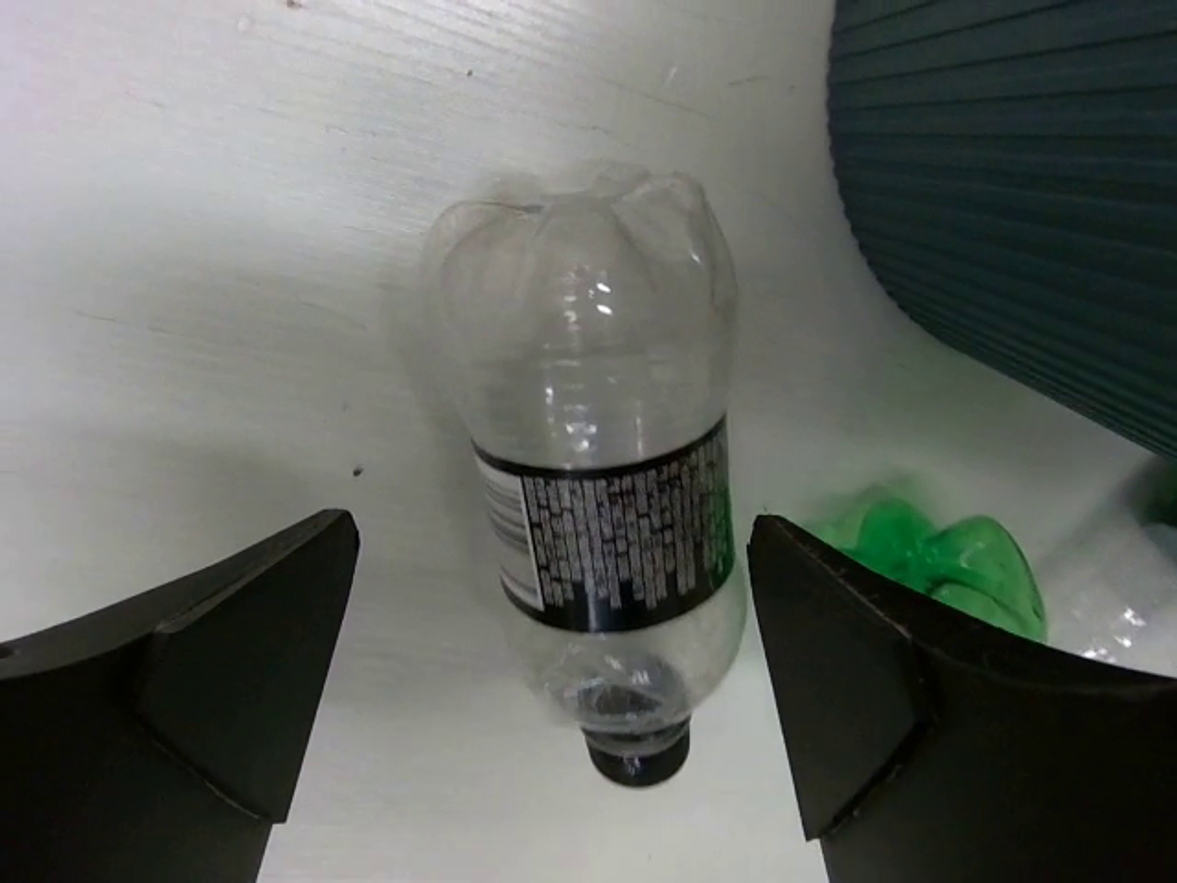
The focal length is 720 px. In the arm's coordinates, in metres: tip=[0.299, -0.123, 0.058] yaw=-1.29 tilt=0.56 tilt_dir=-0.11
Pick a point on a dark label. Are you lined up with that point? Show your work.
Dark label: at (607, 550)
Where the gripper would land: (548, 529)
Gap right in the image ≈ 0.010 m
Gap up in the image ≈ 0.001 m
Image right, in the arm's axes = (cos(yaw), sin(yaw)) = (cos(-1.29), sin(-1.29)) = (0.277, -0.961)
Image up, in the arm's axes = (-sin(yaw), cos(yaw)) = (0.961, 0.277)
Move = gap right · image right + gap up · image up = 0.010 · (0.277, -0.961) + 0.001 · (0.961, 0.277) = (0.004, -0.009) m
Goal = tip + move = (0.299, -0.123) + (0.004, -0.009) = (0.303, -0.132) m
Distance to move = √(0.004² + (-0.009)²) = 0.010 m
Lined up (within 0.02 m)? 0.010 < 0.02, so yes
